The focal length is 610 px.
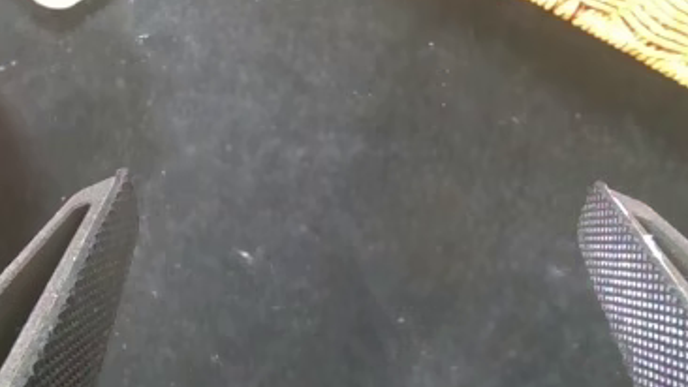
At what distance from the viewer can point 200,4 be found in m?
0.253

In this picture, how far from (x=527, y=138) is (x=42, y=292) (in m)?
0.185

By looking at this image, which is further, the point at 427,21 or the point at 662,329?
the point at 427,21

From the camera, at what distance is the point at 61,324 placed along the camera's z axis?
8.7cm

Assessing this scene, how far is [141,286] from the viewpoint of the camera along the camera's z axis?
22.2 cm

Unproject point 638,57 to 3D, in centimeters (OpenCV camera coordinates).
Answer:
(11.0, -5.1, 23.8)

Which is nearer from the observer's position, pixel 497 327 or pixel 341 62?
pixel 497 327

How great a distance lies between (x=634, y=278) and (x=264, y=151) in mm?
153

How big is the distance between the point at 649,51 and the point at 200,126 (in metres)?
0.170

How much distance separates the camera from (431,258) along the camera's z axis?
0.220m

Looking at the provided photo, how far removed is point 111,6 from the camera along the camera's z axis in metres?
0.254

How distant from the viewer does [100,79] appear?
24.5 cm

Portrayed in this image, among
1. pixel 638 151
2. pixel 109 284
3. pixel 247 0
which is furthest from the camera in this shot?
pixel 247 0

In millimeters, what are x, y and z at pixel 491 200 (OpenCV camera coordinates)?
(53, 3, 225)

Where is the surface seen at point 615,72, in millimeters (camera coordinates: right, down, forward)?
(102, -45, 237)

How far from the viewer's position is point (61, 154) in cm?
23.7

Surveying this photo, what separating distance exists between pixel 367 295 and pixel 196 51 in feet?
0.391

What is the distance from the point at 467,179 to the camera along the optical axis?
228 millimetres

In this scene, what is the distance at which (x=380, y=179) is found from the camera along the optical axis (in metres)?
0.229

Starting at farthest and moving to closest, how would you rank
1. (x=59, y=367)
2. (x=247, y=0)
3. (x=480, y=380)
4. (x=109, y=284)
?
1. (x=247, y=0)
2. (x=480, y=380)
3. (x=109, y=284)
4. (x=59, y=367)

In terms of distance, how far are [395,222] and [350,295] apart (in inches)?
1.24

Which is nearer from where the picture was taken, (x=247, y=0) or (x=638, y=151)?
(x=638, y=151)

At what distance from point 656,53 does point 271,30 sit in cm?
14.5
